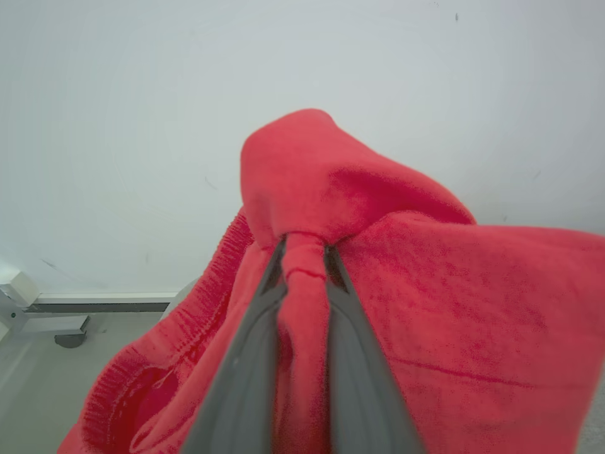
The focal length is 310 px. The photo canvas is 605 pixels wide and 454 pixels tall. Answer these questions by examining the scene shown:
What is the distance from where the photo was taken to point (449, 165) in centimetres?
49.4

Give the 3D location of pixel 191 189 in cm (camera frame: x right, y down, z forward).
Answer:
(-18.6, -6.3, 51.1)

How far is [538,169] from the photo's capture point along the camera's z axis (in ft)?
1.64

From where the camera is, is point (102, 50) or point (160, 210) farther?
point (160, 210)

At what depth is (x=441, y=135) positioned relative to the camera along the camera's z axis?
1.532 ft

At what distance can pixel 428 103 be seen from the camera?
17.36 inches

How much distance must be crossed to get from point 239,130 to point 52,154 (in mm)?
307

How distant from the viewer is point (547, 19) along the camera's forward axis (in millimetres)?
381

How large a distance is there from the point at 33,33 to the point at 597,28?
2.421ft

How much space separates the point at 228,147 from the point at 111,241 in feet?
1.01

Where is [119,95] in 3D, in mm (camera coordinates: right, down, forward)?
(-259, -186, 427)

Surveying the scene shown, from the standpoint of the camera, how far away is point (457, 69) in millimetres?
416

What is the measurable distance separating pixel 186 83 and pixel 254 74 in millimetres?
95

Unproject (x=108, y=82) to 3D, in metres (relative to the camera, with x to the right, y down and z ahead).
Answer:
(-0.270, -0.200, 0.418)

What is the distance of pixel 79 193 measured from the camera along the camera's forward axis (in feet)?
1.68

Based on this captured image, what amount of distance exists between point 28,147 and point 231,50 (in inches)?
14.27

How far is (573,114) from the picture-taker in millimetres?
449

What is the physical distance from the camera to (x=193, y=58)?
0.41m

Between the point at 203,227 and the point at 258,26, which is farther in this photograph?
the point at 203,227

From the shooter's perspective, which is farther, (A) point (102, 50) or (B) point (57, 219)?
(B) point (57, 219)

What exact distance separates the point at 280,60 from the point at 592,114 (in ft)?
1.54
